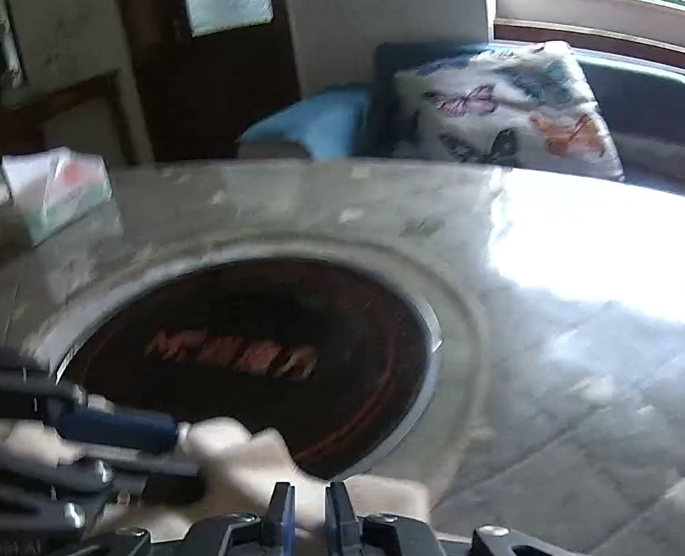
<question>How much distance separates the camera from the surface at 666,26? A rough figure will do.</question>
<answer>177 centimetres</answer>
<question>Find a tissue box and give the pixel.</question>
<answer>60,191</answer>
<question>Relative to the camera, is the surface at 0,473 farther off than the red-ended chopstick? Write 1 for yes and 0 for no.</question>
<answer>no red-ended chopstick in view</answer>
